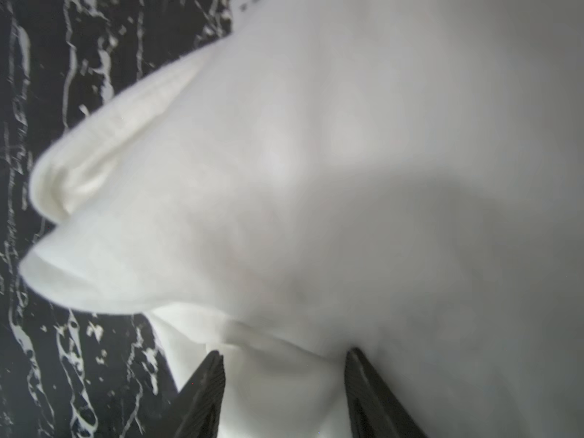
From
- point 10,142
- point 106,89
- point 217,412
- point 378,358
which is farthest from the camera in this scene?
point 10,142

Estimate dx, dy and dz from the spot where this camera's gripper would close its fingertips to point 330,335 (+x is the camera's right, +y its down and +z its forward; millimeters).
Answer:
(17, -8, 4)

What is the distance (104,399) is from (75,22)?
8.48 inches

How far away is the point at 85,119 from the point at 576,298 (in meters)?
0.234

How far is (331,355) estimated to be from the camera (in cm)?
9.9

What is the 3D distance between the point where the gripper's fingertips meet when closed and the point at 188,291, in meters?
0.050

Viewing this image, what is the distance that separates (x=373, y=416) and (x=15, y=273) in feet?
0.820

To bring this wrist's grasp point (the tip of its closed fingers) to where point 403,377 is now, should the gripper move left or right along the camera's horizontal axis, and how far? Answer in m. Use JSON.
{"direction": "right", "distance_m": 0.045}

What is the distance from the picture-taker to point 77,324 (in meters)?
0.157

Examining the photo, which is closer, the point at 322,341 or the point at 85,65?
the point at 322,341

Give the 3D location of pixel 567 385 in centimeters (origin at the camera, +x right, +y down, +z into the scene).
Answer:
(9.2, 5.2, 8.4)

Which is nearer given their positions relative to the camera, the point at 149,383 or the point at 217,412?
the point at 217,412

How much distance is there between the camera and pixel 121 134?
4.43 inches

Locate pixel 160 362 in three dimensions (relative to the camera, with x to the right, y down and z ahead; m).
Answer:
(-0.076, 0.077, 0.138)

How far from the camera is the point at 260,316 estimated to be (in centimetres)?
10.3

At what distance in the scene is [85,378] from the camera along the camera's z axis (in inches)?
6.28

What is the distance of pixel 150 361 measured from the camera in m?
0.140

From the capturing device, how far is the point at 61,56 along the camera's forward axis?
142mm

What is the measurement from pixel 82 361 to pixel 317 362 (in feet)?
0.544

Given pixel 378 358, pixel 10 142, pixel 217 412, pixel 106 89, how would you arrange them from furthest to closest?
1. pixel 10 142
2. pixel 106 89
3. pixel 378 358
4. pixel 217 412

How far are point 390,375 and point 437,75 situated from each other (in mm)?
103

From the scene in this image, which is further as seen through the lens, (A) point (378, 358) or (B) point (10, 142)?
(B) point (10, 142)

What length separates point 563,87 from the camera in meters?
0.077

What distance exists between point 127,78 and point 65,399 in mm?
208

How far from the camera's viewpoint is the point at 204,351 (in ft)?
0.365

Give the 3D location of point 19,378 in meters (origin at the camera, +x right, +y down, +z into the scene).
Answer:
(-0.214, 0.117, 0.184)

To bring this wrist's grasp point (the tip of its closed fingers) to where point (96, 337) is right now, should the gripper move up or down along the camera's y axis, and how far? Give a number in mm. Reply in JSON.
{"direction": "down", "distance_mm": 19}
